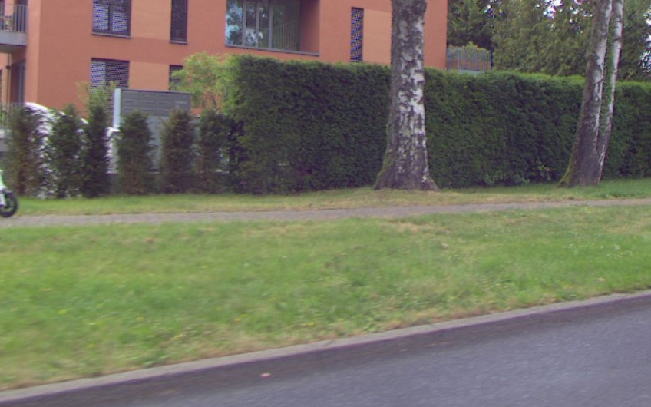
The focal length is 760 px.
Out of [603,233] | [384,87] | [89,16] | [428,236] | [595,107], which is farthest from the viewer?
[89,16]

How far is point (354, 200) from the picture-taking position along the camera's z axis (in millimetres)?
11534

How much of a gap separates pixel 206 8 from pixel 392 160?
16058 mm

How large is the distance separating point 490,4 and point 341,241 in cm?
4137

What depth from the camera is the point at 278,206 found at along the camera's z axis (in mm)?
10527

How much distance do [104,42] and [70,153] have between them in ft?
44.6

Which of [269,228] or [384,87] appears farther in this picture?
[384,87]

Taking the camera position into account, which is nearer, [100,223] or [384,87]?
[100,223]

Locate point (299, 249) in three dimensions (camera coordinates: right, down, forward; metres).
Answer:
(-0.25, 0.41, 7.36)

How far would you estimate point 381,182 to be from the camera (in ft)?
45.5

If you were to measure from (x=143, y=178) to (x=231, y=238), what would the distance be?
6796 mm

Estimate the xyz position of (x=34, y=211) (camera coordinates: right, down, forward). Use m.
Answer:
(-3.65, 0.09, 9.49)

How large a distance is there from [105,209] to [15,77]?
21.3 m

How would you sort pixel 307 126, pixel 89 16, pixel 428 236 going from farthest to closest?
pixel 89 16
pixel 307 126
pixel 428 236

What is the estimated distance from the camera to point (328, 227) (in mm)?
8378

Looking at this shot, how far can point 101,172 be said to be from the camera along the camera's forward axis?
44.6ft

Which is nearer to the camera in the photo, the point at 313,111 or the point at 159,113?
the point at 313,111

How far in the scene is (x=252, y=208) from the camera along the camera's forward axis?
10.3 metres

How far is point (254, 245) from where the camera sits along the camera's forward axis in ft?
24.4

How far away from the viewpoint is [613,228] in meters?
8.72

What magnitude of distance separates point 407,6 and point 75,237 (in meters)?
8.39

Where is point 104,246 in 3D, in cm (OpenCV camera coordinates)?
(-206, 37, 708)

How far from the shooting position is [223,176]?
15264 millimetres
